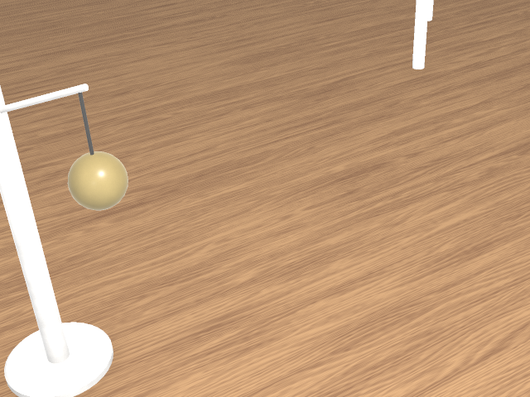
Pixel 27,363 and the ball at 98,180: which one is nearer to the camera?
The ball at 98,180.
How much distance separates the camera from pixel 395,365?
84 cm.
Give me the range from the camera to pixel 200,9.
219 cm.
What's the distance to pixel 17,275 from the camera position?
103 cm.
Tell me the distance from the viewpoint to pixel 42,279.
79 cm.
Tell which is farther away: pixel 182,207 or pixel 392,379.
Pixel 182,207.
